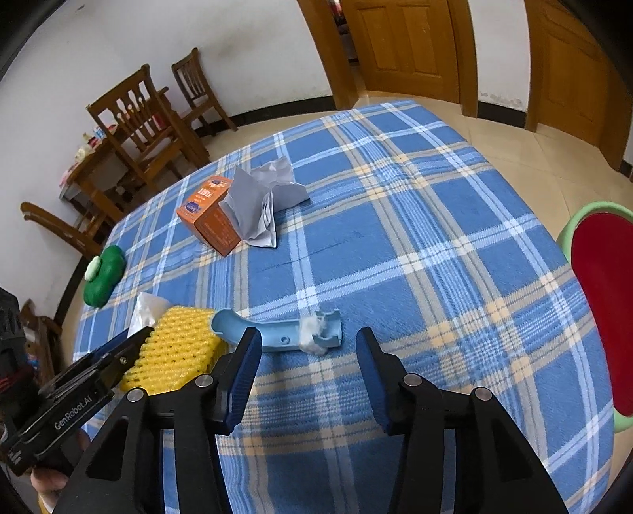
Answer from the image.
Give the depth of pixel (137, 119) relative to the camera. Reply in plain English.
The photo places pixel (137, 119) at a depth of 829 mm.

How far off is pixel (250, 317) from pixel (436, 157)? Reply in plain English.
Pixel (436, 157) and pixel (250, 317) are 203 mm apart.

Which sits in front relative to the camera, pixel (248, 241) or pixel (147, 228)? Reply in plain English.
Of pixel (248, 241) and pixel (147, 228), the shallower in depth is pixel (248, 241).

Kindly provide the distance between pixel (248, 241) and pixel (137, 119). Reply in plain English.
The vector from pixel (248, 241) to pixel (137, 119) has a length of 1289 mm.

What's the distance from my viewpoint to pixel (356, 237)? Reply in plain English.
Pixel (356, 237) appears at a camera distance of 163 mm.

